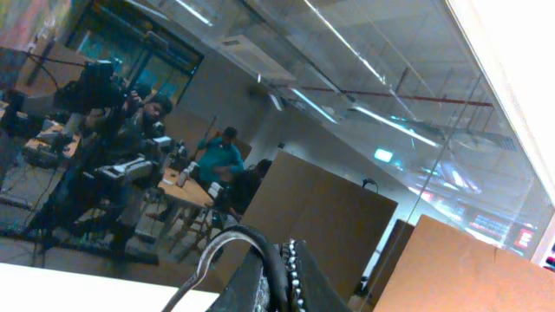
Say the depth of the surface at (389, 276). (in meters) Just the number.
0.90

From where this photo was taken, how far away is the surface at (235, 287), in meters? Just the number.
0.06

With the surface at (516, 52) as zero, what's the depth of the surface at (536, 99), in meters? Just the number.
0.20

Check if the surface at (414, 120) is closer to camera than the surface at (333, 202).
No

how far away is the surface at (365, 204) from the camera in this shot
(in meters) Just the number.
1.04

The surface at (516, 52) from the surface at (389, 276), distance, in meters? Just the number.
0.87

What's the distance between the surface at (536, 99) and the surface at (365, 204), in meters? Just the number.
0.85

